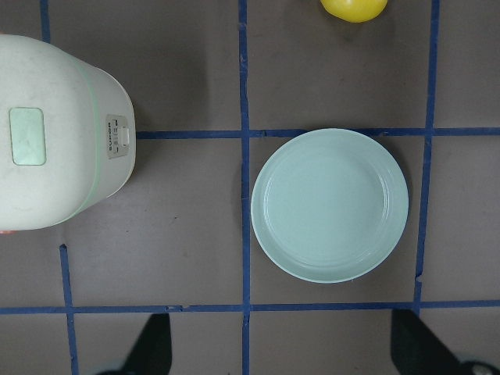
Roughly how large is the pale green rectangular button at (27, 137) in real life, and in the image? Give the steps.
True span ≈ 4.5 cm
Endpoints: (26, 108), (29, 165)
Span in pixels = √((29 - 26)² + (165 - 108)²) = 57 px
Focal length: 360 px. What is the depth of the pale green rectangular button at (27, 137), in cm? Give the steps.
Depth = focal length × true span / span in pixels = 360 × 4.5 / 57 = 28.4 cm
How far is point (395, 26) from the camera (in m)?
0.45
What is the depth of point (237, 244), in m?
0.50
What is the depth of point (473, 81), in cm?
46.4
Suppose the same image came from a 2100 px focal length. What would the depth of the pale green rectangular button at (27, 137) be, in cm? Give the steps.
Depth = focal length × true span / span in pixels = 2100 × 4.5 / 57 = 165.8 cm
